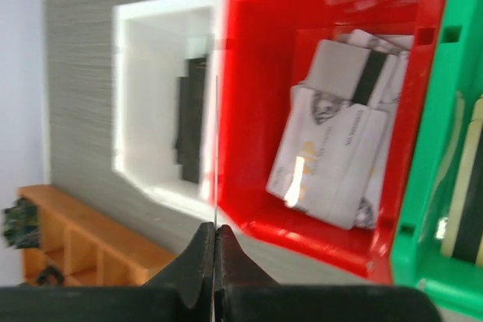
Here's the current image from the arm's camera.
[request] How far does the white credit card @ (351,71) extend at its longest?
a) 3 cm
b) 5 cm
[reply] b
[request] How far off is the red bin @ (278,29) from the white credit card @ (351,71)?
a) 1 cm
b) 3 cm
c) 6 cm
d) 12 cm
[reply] c
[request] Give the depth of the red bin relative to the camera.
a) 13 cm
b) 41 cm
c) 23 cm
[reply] c
